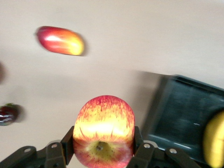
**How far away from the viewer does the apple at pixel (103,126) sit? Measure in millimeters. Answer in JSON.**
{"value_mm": 118}

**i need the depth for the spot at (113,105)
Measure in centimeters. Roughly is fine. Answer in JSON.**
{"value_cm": 14}

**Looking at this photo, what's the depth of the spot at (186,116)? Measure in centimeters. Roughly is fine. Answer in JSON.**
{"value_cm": 40}

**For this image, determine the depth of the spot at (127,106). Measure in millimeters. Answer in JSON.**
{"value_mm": 146}

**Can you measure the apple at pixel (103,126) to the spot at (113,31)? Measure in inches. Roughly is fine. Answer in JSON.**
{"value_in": 12}

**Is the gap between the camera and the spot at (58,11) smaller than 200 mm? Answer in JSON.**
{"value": false}

